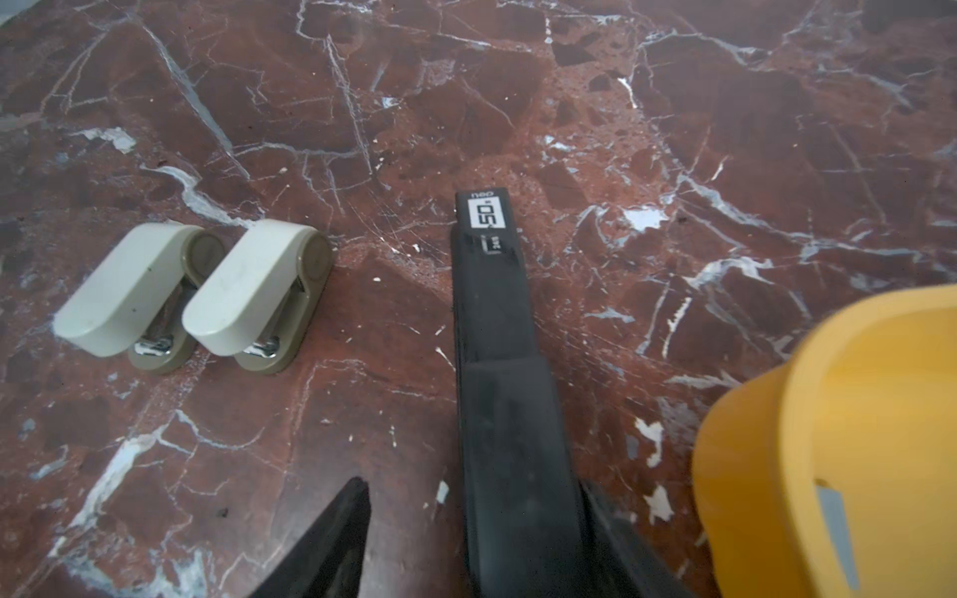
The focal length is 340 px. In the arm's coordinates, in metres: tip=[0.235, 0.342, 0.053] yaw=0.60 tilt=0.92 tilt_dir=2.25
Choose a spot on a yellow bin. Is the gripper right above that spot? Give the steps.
Yellow bin: pixel (825, 462)
Going straight down, the gripper lands at: (462, 493)
Gap right in the picture ≈ 0.132 m
Gap up in the picture ≈ 0.008 m
Picture right, in the arm's axes = (cos(yaw), sin(yaw)) = (cos(0.60), sin(0.60)) = (0.825, 0.565)
Picture up, in the arm's axes = (-sin(yaw), cos(yaw)) = (-0.565, 0.825)
Move = gap right × picture right + gap up × picture up = 0.132 × (0.825, 0.565) + 0.008 × (-0.565, 0.825) = (0.104, 0.081) m
Target = tip + move = (0.235, 0.342) + (0.104, 0.081) = (0.339, 0.423) m
Distance to move = √(0.104² + 0.081²) = 0.132 m
Lined up (within 0.02 m)? 0.132 ≥ 0.02, so no
